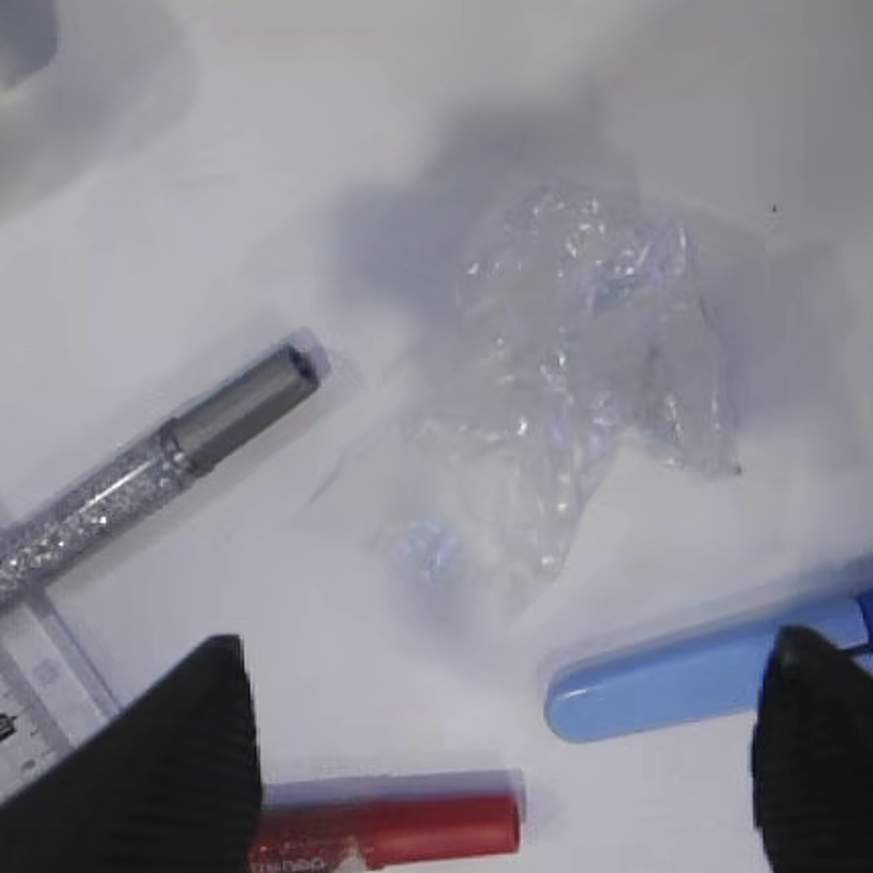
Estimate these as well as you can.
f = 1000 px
**Question:** need to line up on the red glue pen near (322, 839), how much each way
In cm, please.
**Answer:** left by 3.7, then down by 9.1

**Question:** What's the approach distance from the fingertips to the red glue pen near (322, 839)? In cm, please. Digits only.
**Answer:** 6.2

